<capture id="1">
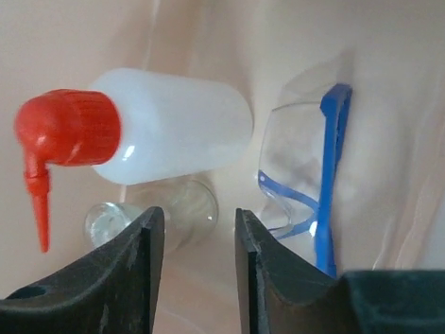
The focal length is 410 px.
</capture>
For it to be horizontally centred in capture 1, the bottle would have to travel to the right.
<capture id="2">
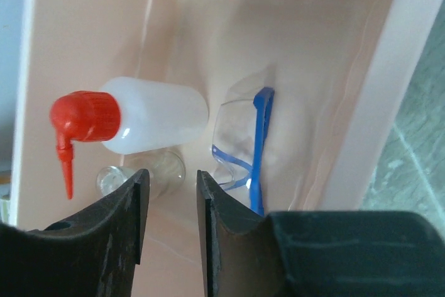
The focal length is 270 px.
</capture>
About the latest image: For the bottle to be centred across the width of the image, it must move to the right.
